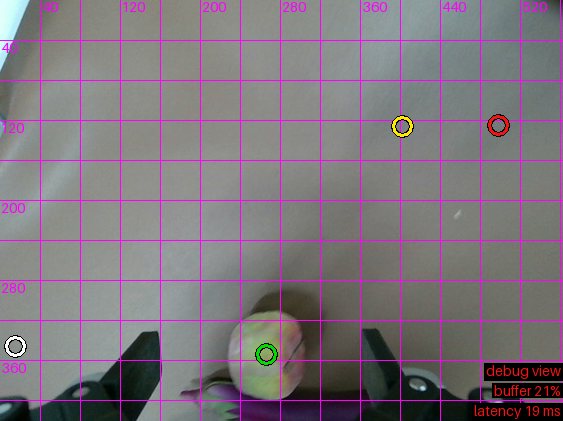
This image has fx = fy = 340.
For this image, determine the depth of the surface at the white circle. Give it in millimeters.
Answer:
The picture puts the surface at the white circle at a depth of 426 mm.
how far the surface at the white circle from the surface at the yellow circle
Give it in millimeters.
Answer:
The vector from the surface at the white circle to the surface at the yellow circle has a length of 522 mm.
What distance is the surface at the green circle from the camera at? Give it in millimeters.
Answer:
In camera coordinates, the surface at the green circle has a depth of 292 mm.
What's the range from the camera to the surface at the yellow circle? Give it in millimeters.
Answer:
In this image, the depth of the surface at the yellow circle is roughly 289 mm.
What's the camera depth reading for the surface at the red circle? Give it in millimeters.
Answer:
The distance between the lens and the surface at the red circle is 276 mm.
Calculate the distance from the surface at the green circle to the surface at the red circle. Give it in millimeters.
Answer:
The distance of the surface at the green circle from the surface at the red circle is about 273 mm.
